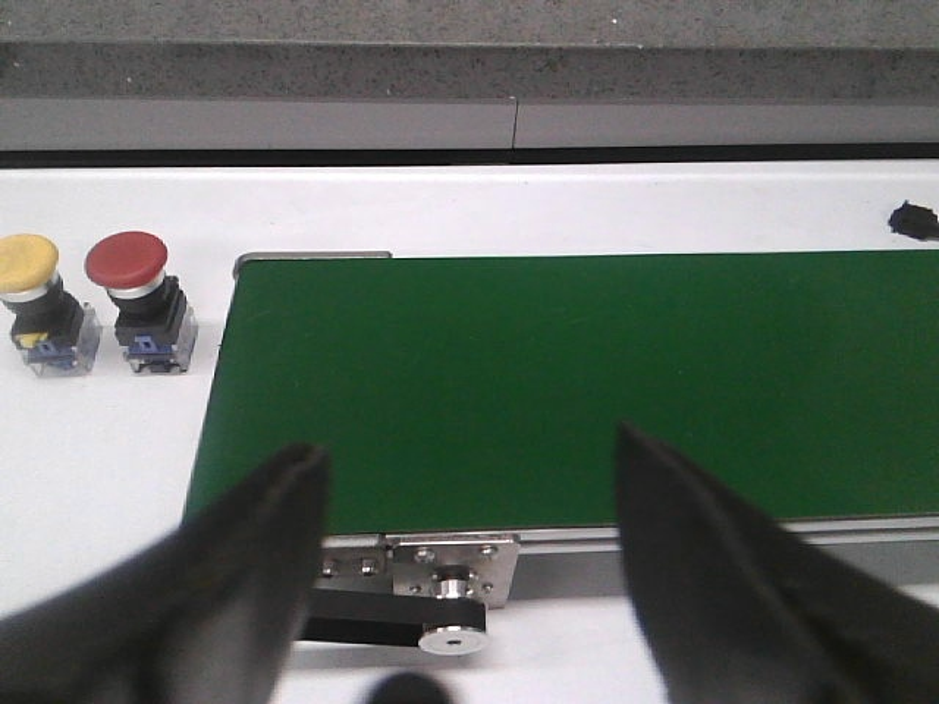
Follow the gripper's pointing line: does it get within 5cm of the green conveyor belt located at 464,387? (yes/no)
No.
lateral delta fingertips to the yellow button located at 27,255
No need to be exact.
21cm left.
I need to center on the red button located at 125,260. Shift left or right?
Left.
Depth reading at the red button located at 125,260? No need to be exact.
Approximately 36cm.
